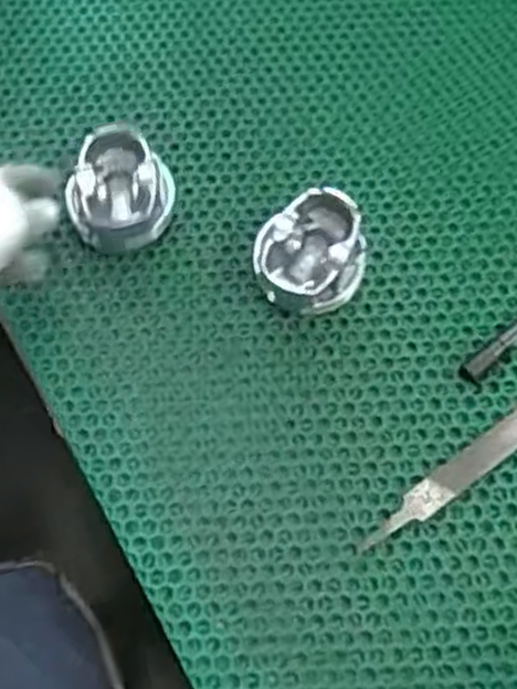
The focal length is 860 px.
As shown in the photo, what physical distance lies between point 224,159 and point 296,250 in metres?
0.106

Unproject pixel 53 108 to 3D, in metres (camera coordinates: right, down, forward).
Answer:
(-0.171, -0.197, 0.690)

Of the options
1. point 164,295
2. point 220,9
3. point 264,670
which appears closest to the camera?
point 264,670

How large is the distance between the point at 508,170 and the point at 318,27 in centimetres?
20.3

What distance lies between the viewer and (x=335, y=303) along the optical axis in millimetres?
621

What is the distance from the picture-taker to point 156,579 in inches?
23.13

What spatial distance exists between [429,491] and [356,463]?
51 mm

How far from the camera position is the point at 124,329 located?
63.6 cm

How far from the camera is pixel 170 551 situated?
23.31 inches

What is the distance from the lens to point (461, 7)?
706 mm

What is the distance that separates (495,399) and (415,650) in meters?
0.170

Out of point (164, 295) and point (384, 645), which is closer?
point (384, 645)

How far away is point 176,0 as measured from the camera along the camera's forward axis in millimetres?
713

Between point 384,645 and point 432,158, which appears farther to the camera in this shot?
point 432,158

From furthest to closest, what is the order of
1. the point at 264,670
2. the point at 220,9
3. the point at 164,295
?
the point at 220,9, the point at 164,295, the point at 264,670

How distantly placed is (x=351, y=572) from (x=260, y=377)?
14.2 centimetres

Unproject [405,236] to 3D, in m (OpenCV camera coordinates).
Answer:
(0.113, -0.084, 0.650)

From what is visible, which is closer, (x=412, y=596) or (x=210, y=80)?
(x=412, y=596)

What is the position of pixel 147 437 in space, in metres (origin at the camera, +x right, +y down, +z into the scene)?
(-0.078, 0.062, 0.616)

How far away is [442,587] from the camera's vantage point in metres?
0.578

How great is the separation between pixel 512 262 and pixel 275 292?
0.585ft

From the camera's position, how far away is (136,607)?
1330 mm

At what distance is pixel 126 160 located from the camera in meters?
0.639
